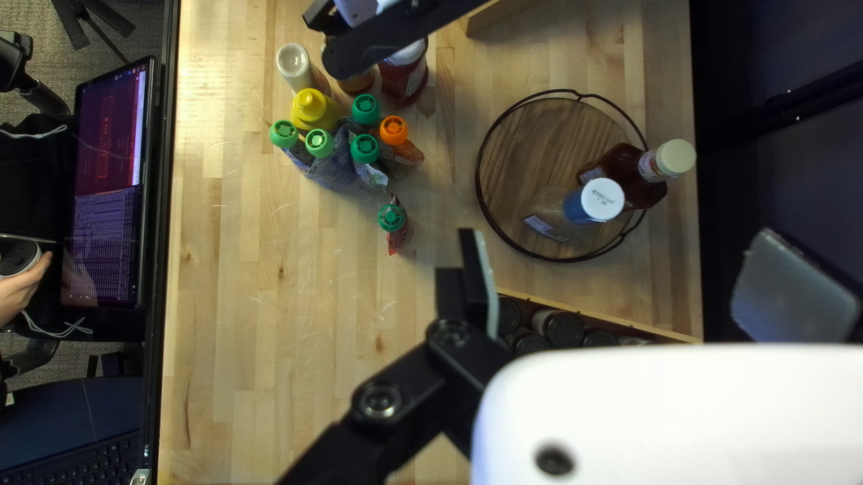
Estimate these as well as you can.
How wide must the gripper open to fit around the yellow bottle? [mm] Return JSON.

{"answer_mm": 59}

